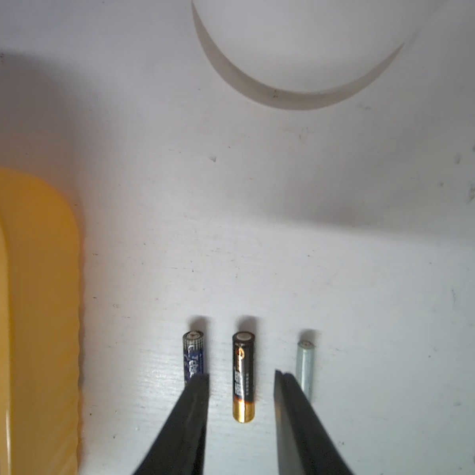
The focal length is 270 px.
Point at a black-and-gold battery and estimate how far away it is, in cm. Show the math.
Pixel: (244, 337)
Opposite edges: (243, 331), (243, 422)
Span in pixels = 422 − 331 = 91 px
True span ≈ 5.3 cm
Depth = focal length × true span / span in pixels = 270 × 5.3 / 91 = 15.7 cm
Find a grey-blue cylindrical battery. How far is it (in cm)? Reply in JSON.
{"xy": [194, 337], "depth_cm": 16.4}
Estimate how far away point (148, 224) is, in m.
0.17
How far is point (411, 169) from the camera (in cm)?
15.5
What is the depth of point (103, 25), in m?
0.16
